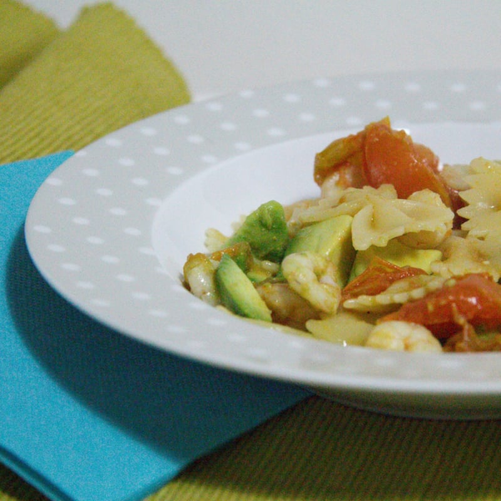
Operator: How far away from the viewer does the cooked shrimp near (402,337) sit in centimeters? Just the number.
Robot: 29.1
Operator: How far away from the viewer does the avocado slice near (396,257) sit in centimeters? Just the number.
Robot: 34.0
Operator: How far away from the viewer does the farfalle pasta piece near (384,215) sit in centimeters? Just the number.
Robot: 34.0
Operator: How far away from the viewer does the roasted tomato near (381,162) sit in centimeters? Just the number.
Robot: 36.7
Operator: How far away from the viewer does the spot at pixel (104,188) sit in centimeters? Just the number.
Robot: 36.2
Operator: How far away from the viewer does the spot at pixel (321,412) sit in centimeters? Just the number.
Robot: 30.4
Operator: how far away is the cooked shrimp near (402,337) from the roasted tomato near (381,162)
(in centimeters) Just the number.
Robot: 9.1
